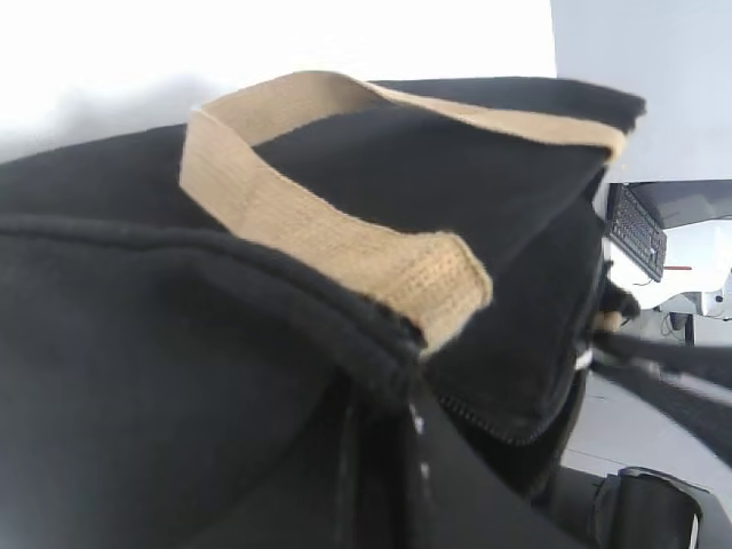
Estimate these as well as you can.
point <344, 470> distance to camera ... 7.6 centimeters
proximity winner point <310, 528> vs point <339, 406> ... point <310, 528>
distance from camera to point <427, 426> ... 8.2 centimeters
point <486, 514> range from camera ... 6.7 centimeters
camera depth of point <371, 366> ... 8.5 centimeters
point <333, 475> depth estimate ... 7.6 centimeters
